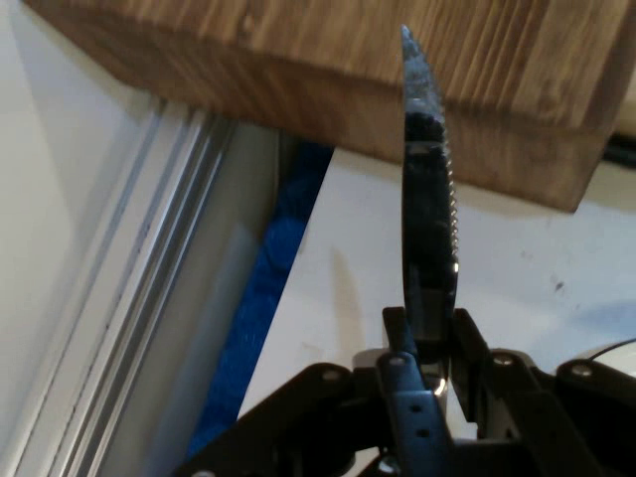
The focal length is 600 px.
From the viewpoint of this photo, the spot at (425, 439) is 101 mm away.
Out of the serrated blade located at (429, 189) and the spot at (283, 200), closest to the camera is the serrated blade located at (429, 189).
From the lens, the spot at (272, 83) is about 400 mm away.
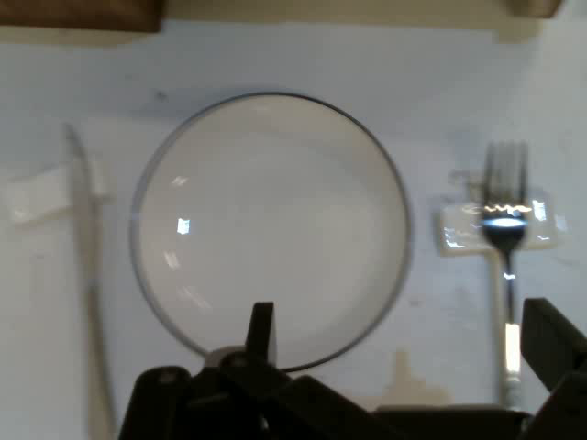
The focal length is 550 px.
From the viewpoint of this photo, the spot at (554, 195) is 364 mm away.
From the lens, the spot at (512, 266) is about 361 mm away.
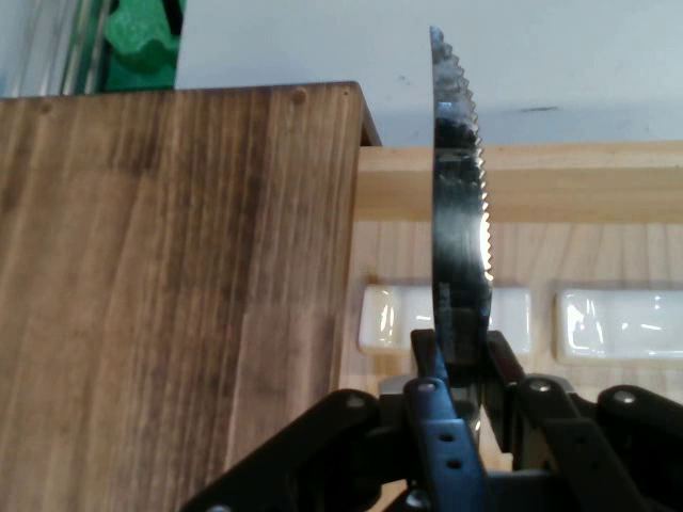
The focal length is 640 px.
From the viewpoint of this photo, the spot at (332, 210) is 336 mm away.
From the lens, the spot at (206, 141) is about 366 mm away.
